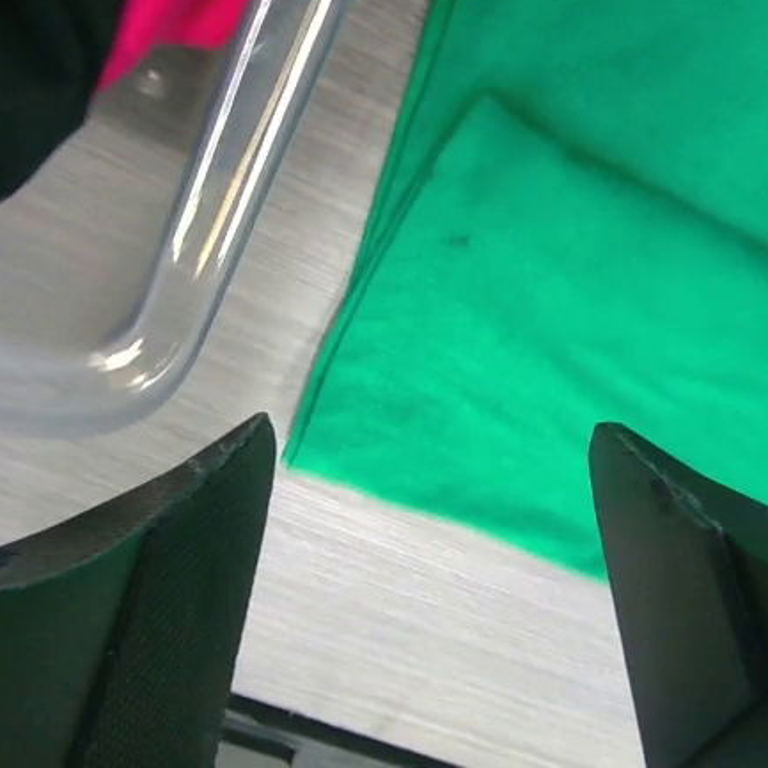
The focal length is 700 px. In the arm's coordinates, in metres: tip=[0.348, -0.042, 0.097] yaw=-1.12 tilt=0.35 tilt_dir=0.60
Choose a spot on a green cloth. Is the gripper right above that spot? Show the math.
Green cloth: pixel (733, 243)
Spot straight below the gripper: (454, 271)
Error right in the image ≈ 0.084 m
Error up in the image ≈ 0.013 m
Image right, in the arm's axes = (cos(yaw), sin(yaw)) = (cos(-1.12), sin(-1.12)) = (0.436, -0.900)
Image up, in the arm's axes = (-sin(yaw), cos(yaw)) = (0.900, 0.436)
Move = error right · image right + error up · image up = 0.084 · (0.436, -0.900) + 0.013 · (0.900, 0.436) = (0.048, -0.070) m
Goal = tip + move = (0.348, -0.042) + (0.048, -0.070) = (0.396, -0.112) m
Length of the move = √(0.048² + (-0.070)²) = 0.085 m
Lined up (within 0.02 m)? 0.085 ≥ 0.02, so no
